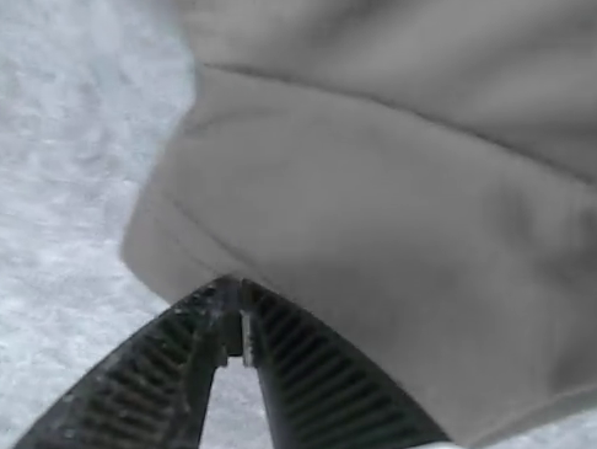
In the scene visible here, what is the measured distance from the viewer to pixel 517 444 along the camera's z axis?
16.3 cm

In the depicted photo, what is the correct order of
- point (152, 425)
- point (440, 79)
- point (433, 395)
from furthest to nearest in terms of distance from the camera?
1. point (433, 395)
2. point (440, 79)
3. point (152, 425)

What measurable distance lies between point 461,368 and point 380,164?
59mm

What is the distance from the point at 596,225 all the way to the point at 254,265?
7.8 centimetres

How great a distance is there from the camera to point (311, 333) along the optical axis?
0.11 m

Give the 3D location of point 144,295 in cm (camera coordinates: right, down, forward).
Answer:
(-3.8, 1.8, 13.7)

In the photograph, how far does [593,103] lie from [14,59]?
0.391 feet

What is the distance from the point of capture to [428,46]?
0.11 m

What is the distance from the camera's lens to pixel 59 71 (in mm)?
113

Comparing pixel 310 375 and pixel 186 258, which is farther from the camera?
pixel 186 258

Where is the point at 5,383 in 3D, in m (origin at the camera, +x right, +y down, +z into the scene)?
(-0.079, 0.043, 0.148)

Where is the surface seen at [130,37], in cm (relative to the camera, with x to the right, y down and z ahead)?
(-3.4, -3.7, 11.1)

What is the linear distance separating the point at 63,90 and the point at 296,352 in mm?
72

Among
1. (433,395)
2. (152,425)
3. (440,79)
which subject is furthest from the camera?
(433,395)

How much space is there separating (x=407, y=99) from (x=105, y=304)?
0.09 metres

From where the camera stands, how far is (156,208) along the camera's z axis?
0.13m

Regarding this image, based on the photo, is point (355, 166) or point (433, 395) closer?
point (355, 166)

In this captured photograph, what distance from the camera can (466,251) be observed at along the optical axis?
0.13m

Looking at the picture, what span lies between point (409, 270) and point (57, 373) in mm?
96

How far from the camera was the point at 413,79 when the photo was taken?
116mm

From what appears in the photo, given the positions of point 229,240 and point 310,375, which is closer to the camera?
point 310,375

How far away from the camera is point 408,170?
0.408 feet

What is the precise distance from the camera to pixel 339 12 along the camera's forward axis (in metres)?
0.11
